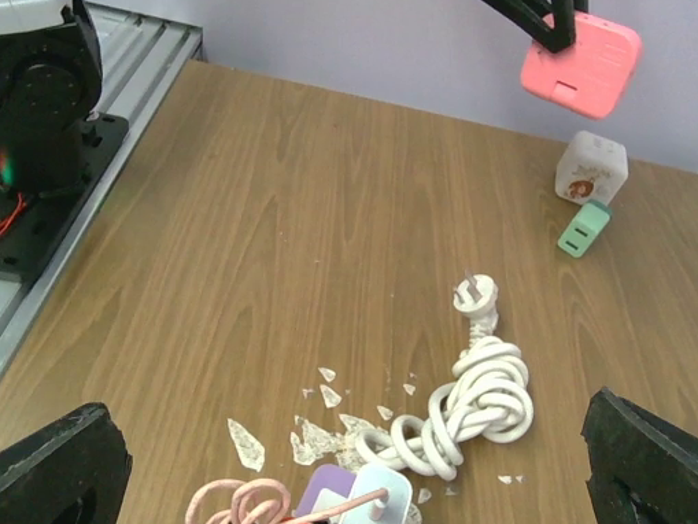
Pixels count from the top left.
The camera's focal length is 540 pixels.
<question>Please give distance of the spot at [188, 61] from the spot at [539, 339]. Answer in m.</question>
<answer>0.478 m or so.</answer>
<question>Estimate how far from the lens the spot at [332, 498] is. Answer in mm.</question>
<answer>Around 286 mm.</answer>
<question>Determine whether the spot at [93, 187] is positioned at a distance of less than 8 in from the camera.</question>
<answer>no</answer>
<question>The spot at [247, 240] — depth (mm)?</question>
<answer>It's roughly 440 mm from the lens.</answer>
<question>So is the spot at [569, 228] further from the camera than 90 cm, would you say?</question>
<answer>no</answer>
